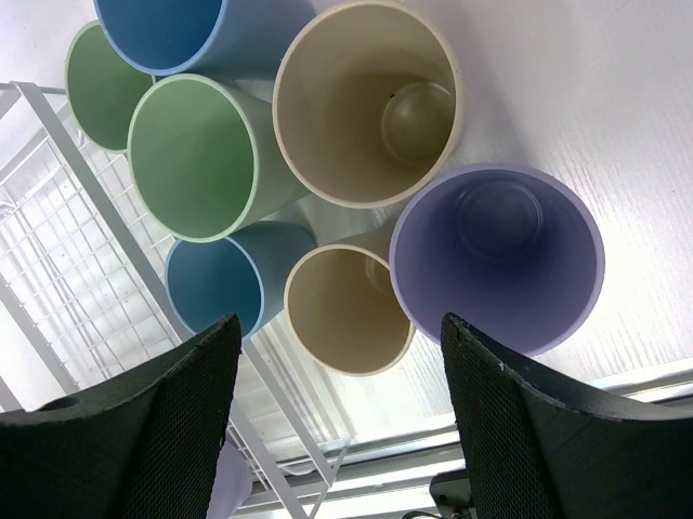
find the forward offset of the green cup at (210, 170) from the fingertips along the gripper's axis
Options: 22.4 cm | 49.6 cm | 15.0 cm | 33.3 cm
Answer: 15.0 cm
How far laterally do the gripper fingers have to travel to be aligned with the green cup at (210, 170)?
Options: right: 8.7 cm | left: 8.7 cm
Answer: left: 8.7 cm
